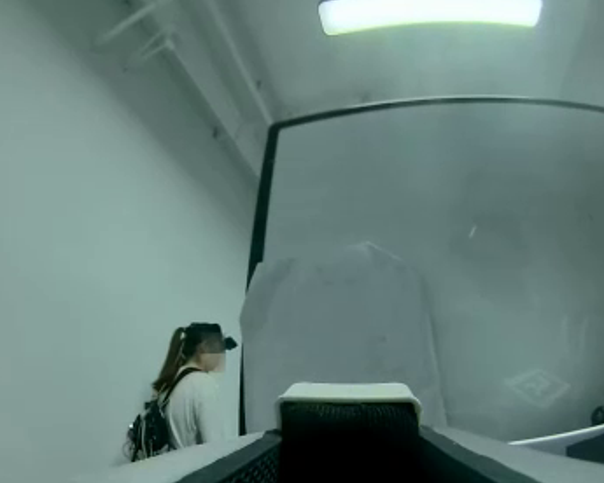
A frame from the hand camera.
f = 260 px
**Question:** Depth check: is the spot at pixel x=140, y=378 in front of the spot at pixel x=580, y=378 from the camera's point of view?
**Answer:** No

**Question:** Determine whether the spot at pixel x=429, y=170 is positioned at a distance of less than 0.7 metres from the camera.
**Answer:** Yes

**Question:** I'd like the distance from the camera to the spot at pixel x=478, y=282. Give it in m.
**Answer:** The spot at pixel x=478, y=282 sits about 0.25 metres away.

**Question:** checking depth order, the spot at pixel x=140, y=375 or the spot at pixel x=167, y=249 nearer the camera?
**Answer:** The spot at pixel x=140, y=375, it seems.

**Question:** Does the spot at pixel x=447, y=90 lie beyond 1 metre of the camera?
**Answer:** Yes

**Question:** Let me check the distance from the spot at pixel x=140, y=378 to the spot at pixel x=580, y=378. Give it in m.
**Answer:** Around 1.73 metres.

